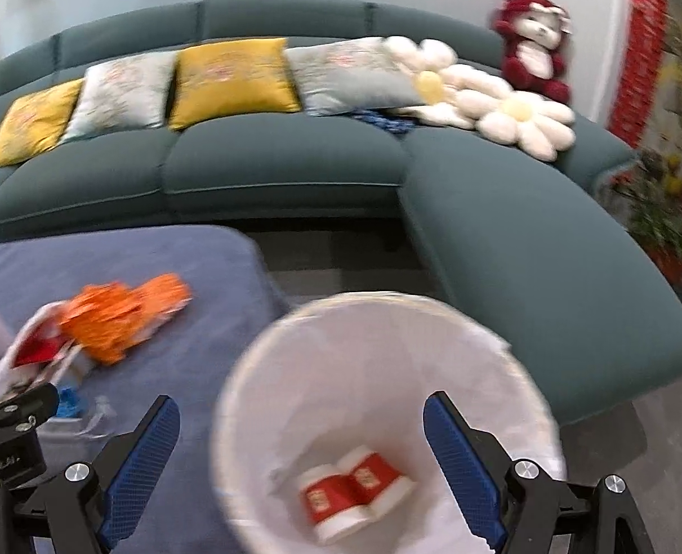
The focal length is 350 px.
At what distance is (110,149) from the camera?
2.880 feet

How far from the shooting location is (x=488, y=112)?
46.74 inches

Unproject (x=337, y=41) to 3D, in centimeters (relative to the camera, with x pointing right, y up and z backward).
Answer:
(1.3, 99.3, -123.2)

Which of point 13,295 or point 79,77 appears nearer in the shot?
point 13,295

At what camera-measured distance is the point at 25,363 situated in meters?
0.232

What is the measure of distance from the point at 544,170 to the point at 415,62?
2.224 feet

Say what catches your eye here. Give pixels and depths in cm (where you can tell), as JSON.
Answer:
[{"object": "red plush toy", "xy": [534, 45]}, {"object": "potted plant", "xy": [667, 222]}, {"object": "white-lined trash bin", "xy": [385, 470]}, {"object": "green sectional sofa", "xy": [278, 166], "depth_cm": 90.6}]

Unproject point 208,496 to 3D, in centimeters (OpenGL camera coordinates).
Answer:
(-10.5, -17.9, -22.9)

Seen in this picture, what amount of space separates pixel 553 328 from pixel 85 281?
0.731 metres

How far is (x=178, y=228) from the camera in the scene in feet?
1.650

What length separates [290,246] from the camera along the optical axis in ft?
3.923

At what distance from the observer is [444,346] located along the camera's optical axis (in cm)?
30.8

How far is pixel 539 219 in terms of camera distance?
2.442 ft

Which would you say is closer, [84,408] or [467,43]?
[84,408]

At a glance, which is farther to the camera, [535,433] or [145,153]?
[145,153]

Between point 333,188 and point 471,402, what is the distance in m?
0.764

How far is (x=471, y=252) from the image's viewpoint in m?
0.650

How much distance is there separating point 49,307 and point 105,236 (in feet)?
0.791
